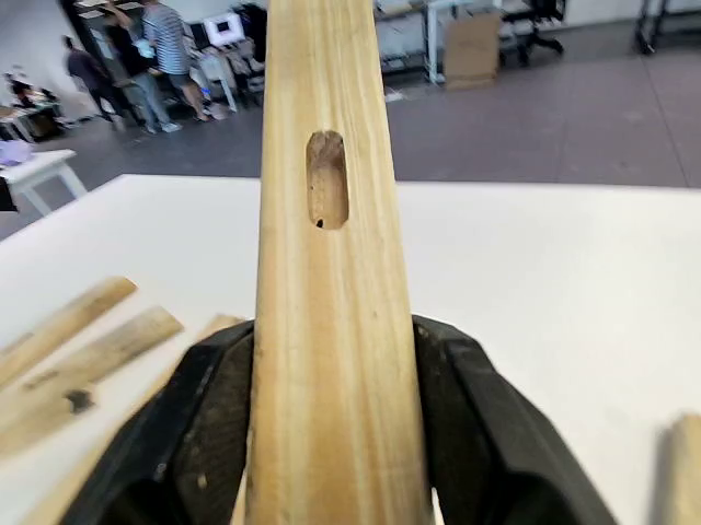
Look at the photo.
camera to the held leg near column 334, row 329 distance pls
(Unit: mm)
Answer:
79 mm.
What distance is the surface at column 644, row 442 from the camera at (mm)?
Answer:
166 mm.
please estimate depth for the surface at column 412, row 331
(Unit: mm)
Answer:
80 mm.
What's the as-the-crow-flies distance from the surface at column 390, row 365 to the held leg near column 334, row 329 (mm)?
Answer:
15 mm.
